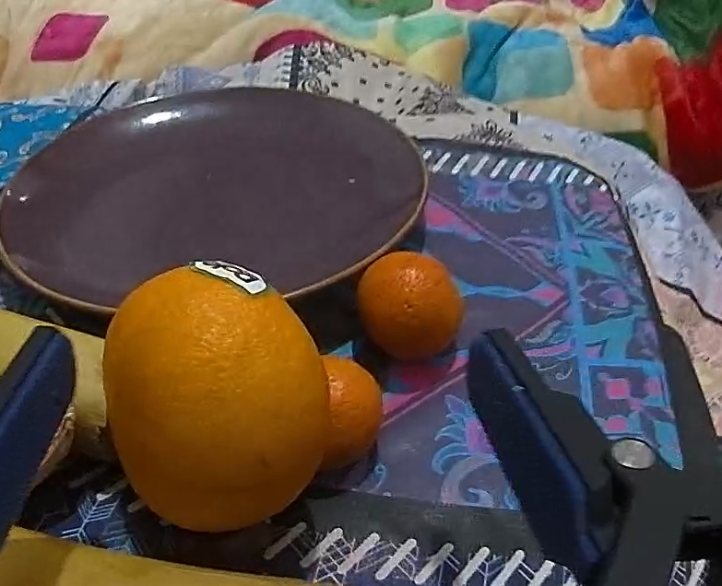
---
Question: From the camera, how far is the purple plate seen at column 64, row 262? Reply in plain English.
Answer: The depth is 8 inches.

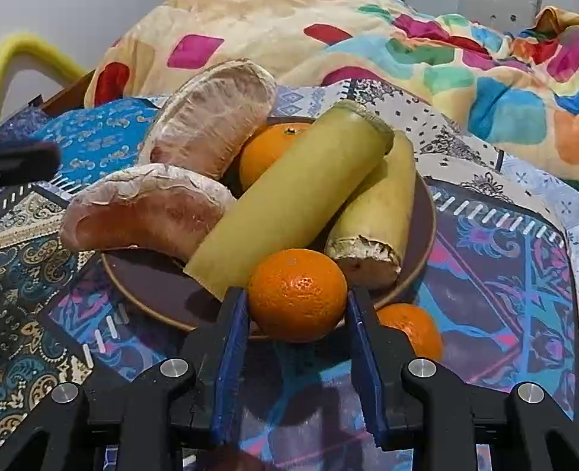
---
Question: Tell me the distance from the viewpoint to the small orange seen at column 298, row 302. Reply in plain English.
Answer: I'd say 4 inches.

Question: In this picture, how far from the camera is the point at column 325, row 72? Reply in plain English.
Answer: About 17 inches.

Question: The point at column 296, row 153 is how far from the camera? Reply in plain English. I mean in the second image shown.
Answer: It's 6 inches away.

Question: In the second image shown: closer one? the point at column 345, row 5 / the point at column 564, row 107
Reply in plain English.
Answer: Pretty sure it's the point at column 564, row 107.

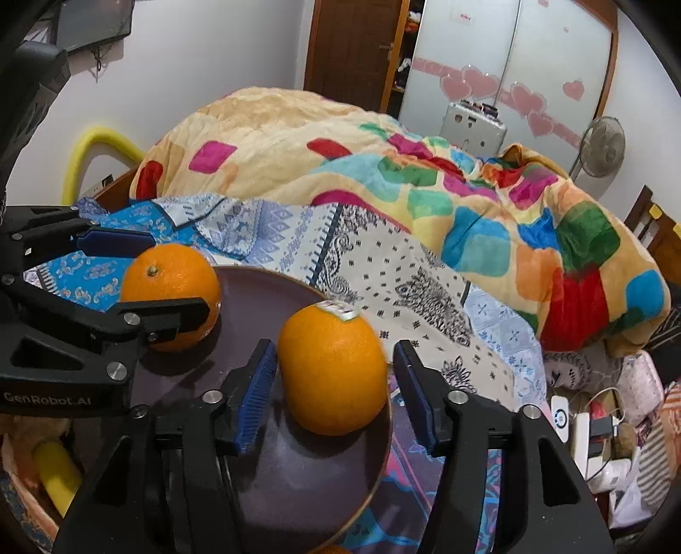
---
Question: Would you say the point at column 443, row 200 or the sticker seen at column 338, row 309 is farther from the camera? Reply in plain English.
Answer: The point at column 443, row 200 lies farther out.

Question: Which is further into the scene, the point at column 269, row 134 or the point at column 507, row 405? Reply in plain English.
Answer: The point at column 269, row 134 is the more distant one.

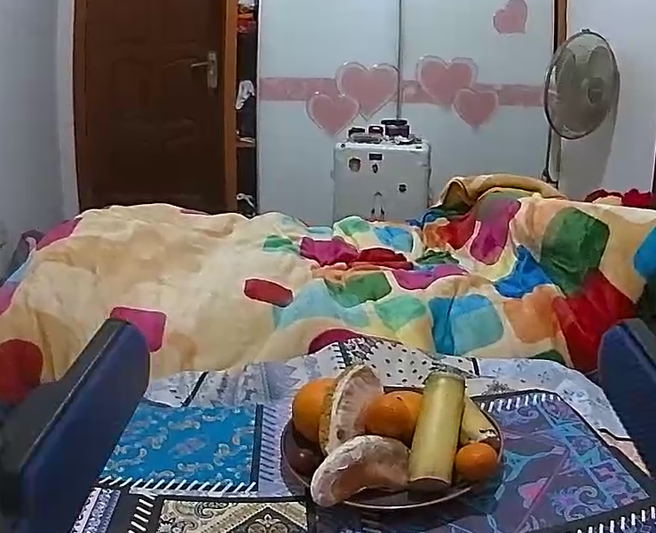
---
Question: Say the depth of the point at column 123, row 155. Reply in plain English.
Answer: Roughly 108 inches from the viewpoint.

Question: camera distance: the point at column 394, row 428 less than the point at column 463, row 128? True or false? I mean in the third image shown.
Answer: True.

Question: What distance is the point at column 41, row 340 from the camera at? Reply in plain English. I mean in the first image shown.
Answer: 4 inches from the camera.

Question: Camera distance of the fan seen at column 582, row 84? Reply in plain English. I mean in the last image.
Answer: 70 inches.

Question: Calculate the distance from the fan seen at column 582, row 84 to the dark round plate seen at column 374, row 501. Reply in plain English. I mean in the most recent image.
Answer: About 73 inches, straight-line.

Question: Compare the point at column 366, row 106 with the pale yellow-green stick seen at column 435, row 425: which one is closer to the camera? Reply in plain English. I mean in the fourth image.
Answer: The pale yellow-green stick seen at column 435, row 425 is closest.

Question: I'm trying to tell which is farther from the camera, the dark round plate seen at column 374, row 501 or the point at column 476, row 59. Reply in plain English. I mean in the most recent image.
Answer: I think the point at column 476, row 59.

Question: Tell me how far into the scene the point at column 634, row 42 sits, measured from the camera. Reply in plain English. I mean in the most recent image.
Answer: That's 68 inches.

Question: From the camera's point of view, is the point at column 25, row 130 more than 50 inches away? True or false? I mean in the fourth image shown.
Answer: True.

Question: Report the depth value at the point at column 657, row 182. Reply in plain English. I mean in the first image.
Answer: The camera is 18 inches from the point at column 657, row 182.

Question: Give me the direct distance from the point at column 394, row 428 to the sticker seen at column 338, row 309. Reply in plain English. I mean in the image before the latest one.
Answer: They're about 3 inches apart.

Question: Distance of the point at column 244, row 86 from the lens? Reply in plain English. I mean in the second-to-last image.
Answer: Approximately 58 inches.

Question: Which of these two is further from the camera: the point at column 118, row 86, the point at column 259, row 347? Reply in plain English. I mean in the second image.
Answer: The point at column 118, row 86.

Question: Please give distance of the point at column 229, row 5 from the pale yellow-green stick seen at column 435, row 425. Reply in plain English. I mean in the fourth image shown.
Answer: 81 inches or so.

